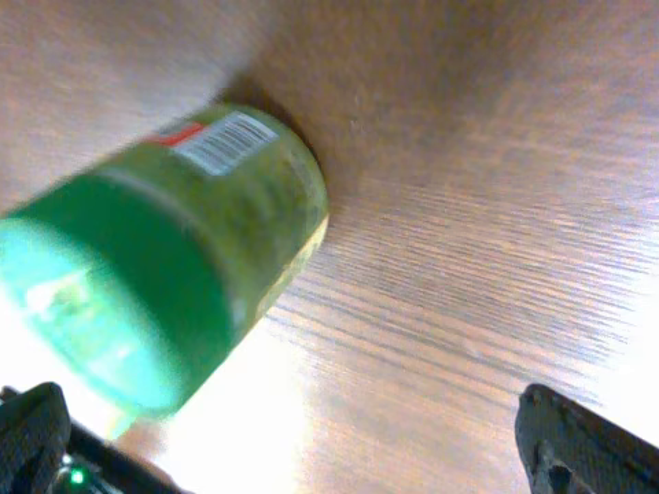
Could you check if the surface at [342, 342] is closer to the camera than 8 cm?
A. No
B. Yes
A
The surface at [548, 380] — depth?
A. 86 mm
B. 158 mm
B
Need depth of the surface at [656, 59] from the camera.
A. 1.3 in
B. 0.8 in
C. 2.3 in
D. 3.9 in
D
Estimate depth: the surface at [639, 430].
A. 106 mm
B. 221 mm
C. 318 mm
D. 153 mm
D
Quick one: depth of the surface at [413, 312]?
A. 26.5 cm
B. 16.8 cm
B
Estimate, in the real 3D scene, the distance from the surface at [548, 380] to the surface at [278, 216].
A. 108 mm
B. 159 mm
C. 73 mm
A
